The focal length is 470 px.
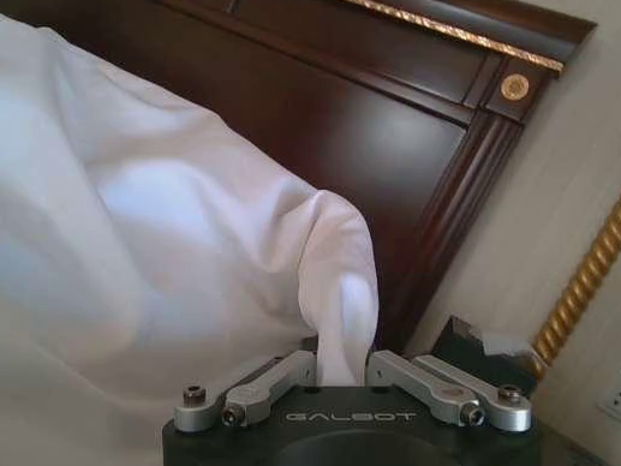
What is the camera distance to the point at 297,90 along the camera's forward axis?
2.554 ft

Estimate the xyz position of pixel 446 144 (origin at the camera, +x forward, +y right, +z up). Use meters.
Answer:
(0.694, 0.200, 0.130)

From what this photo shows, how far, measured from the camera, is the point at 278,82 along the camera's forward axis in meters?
0.792

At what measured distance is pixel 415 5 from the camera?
27.37 inches

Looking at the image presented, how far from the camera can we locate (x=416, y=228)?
28.09 inches

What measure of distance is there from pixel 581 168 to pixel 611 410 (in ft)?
1.349

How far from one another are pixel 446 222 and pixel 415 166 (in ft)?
0.320

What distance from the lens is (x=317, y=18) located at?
768 millimetres

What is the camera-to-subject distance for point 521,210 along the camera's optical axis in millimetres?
804

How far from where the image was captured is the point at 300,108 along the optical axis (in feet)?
2.547

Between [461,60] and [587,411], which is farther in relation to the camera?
[587,411]

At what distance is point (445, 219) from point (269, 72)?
38.1 centimetres

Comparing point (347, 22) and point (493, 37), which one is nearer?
point (493, 37)

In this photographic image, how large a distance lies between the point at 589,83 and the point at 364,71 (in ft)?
1.212

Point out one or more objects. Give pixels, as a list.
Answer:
- white pillow (113,223)

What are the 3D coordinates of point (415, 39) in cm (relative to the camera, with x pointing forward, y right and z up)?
(70.8, 15.7, 29.2)

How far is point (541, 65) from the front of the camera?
636 millimetres
